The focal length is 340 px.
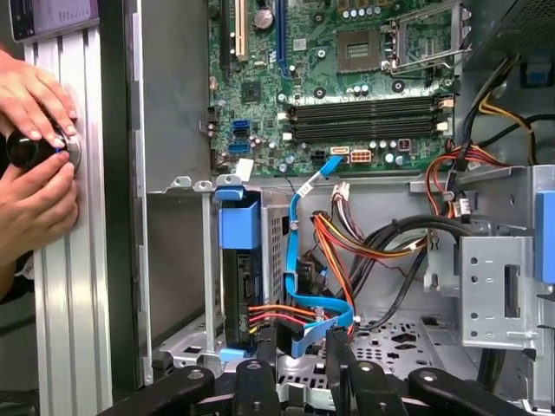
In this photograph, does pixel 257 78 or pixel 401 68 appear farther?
pixel 257 78

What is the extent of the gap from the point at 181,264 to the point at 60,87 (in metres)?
0.30

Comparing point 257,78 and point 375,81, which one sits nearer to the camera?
point 375,81

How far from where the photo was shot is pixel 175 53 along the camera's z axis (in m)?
0.32

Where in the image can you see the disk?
(240, 286)

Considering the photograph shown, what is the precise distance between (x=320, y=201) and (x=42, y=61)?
41.3cm

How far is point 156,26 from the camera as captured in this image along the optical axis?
0.29 metres

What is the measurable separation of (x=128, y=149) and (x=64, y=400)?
0.42 metres

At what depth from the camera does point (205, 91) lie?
1.234 ft

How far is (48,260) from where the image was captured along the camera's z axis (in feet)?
1.51

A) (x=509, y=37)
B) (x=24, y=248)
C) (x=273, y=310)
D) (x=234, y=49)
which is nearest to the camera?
(x=273, y=310)

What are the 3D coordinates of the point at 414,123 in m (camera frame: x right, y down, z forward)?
(0.131, -0.084, 0.324)

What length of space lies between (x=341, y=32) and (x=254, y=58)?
0.09 meters

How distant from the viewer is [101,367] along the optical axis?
445 mm

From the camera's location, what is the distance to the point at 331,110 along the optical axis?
1.127ft

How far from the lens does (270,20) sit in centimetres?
35.5

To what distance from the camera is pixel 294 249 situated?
0.978 ft

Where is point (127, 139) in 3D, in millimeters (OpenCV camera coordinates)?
(-98, -48, 225)
